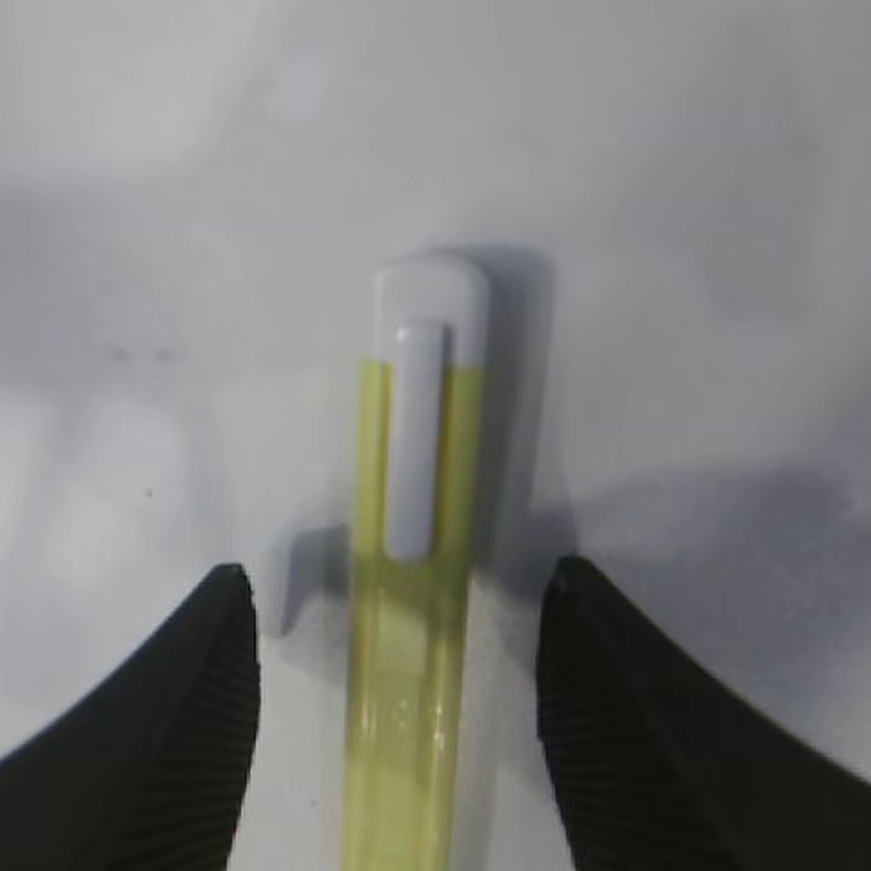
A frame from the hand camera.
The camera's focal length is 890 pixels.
tool tip to the yellow pen-shaped stick near x=416, y=601 (m): 0.007
